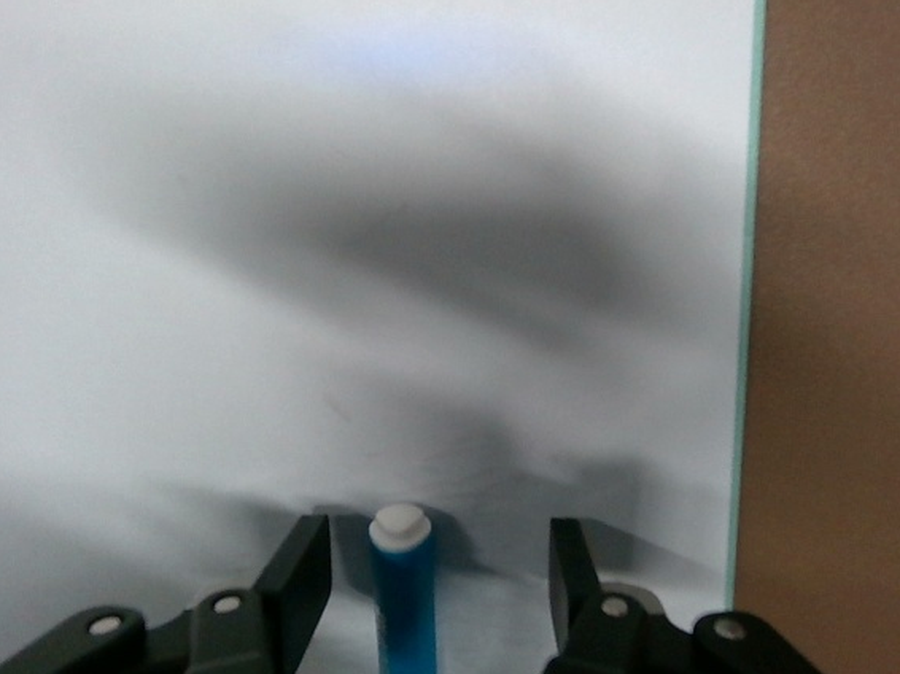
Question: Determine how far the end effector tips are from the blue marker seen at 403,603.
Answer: about 1.7 centimetres

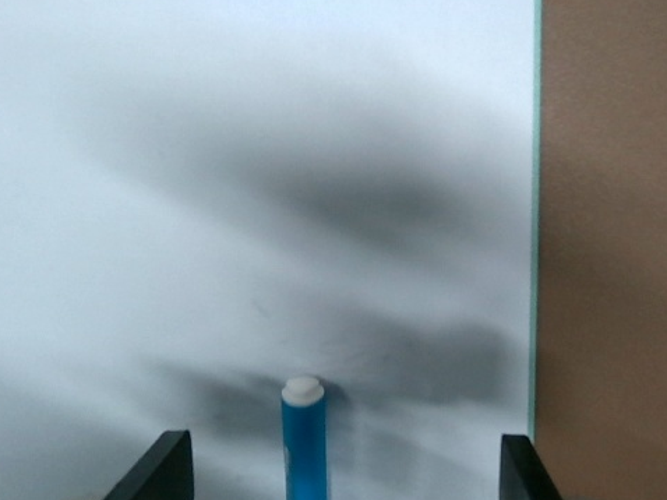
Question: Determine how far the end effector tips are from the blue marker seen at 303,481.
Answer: about 4.3 centimetres

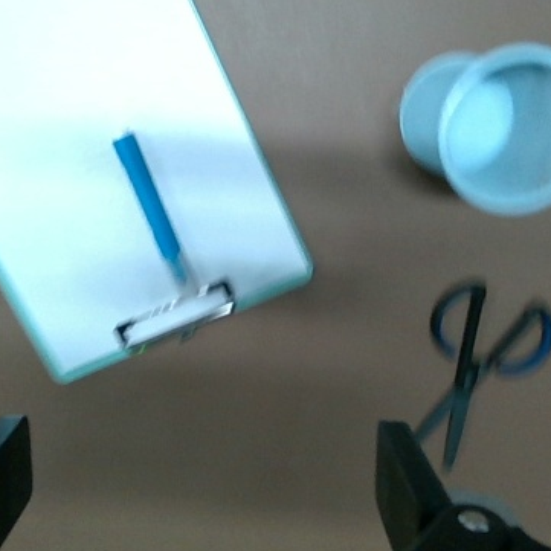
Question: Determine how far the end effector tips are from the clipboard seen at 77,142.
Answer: about 30.7 centimetres

